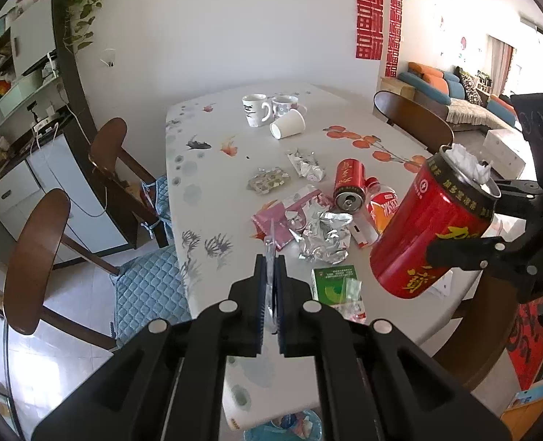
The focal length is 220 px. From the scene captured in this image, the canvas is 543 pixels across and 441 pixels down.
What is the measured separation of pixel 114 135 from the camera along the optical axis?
0.719m

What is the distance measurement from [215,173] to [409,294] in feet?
1.607

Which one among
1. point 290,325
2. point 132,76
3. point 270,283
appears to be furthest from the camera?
point 132,76

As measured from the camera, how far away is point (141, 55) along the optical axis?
30.46 inches

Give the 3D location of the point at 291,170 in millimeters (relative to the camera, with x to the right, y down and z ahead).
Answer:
(49, -119, 527)

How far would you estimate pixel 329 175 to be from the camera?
51.0 centimetres

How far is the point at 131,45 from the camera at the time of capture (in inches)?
27.72

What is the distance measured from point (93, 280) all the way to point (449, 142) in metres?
1.990

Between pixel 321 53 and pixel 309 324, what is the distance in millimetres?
1533

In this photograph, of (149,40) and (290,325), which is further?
(149,40)

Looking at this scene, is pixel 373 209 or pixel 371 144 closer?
pixel 373 209

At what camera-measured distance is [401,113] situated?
2.512ft

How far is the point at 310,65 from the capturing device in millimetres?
1152

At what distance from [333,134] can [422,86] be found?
9.488ft

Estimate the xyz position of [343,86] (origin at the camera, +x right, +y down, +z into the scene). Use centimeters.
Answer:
(51.9, -94.4, 133.2)

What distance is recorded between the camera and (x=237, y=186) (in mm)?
494

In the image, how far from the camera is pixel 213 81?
3.420 feet
